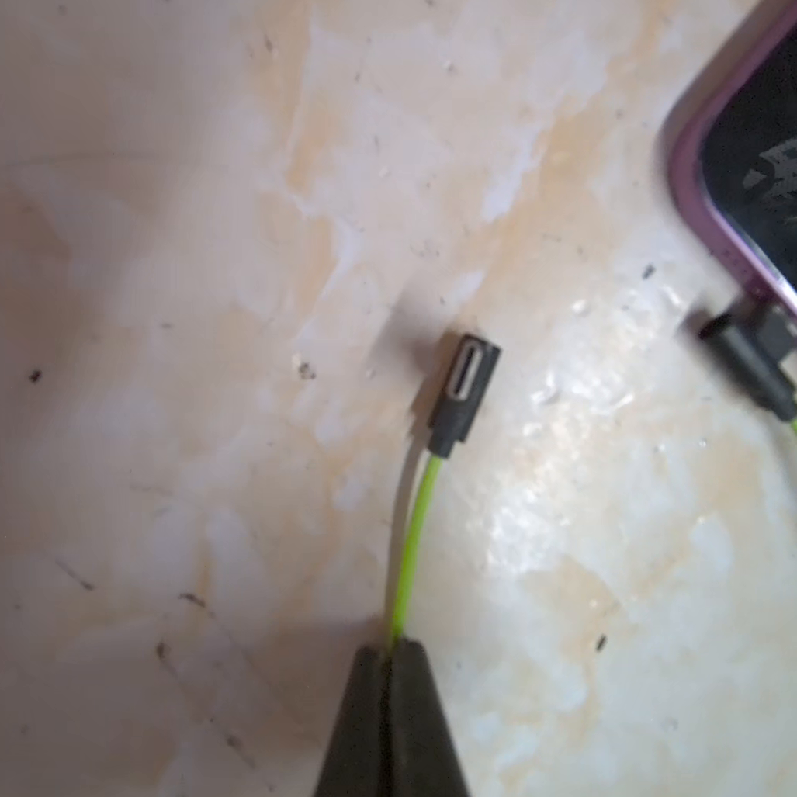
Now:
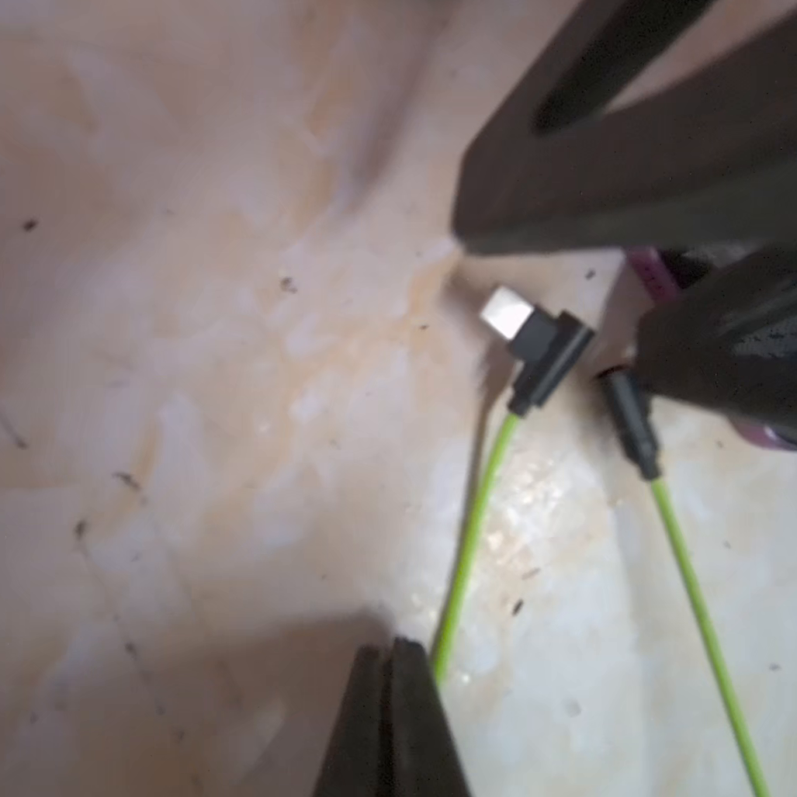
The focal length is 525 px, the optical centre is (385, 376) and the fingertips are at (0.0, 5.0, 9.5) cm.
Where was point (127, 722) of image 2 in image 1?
out of view
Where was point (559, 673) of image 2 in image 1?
[653, 695]
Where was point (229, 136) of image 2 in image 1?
[209, 222]
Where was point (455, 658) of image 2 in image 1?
[541, 701]
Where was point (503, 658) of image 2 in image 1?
[591, 692]
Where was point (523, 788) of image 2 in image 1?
out of view
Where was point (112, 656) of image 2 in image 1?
[217, 751]
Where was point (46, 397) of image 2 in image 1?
[98, 539]
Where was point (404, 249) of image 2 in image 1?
[426, 299]
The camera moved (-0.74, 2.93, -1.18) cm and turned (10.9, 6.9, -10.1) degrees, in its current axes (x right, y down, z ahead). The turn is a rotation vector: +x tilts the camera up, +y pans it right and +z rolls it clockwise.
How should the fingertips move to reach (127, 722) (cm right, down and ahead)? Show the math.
Same point in image 1: out of view, so can't triangulate
Estimated depth: about 9.1 cm
Right of the camera: about -4.5 cm
Down from the camera: about 5.6 cm
From the fingertips = (right, down, depth) - fingertips = (-4.5, 5.6, 9.1) - (0.0, 5.0, 9.5) = (-4.5, 0.6, -0.4) cm
Is that point where the fingertips would close? maybe
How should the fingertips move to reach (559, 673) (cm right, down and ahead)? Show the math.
Same point in image 1: (653, 695)
Lens distortion: small
With the camera's turn undone = (653, 695) rotated by (-10.9, -6.9, 10.1) degrees = (538, 873)
Disparity in y = 873 - 673 = 200 px
Pixels from centre = 873 - 376 = 497 px
Depth = (focal length * move down - pixels from centre * move ahead) / disparity = (525 * 2.93 - 497 * (-1.18)) / 200 = (1538.25 - (-586.46)) / 200 = 2124.71 / 200 = 10.6 cm
Right of the camera: about 3.5 cm
Down from the camera: about 5.6 cm
From the fingertips = (right, down, depth) - fingertips = (3.5, 5.6, 10.6) - (0.0, 5.0, 9.5) = (3.5, 0.6, 1.1) cm
Is that point where the fingertips would close? maybe
